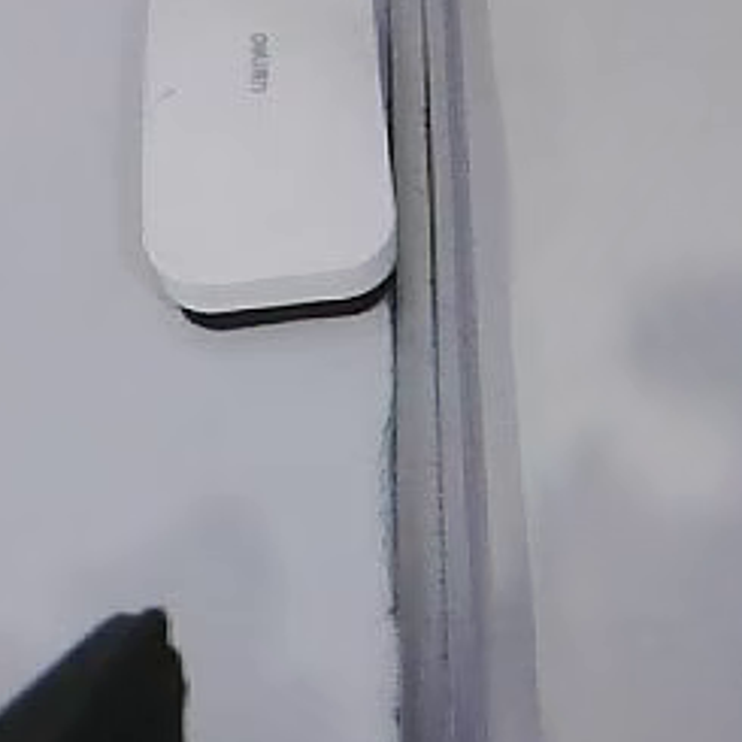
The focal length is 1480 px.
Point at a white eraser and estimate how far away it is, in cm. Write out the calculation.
Position in the image: (265, 143)
Edges: (142, 138), (383, 115)
Span in the image = √((383 − 142)² + (138 − 115)²) = 242 px
True span ≈ 6.0 cm
Distance = focal length × true span ÷ span in the image = 1480 × 6.0 ÷ 242 = 36.7 cm
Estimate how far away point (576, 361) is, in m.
0.379
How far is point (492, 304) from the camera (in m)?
0.389
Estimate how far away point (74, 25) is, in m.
0.447
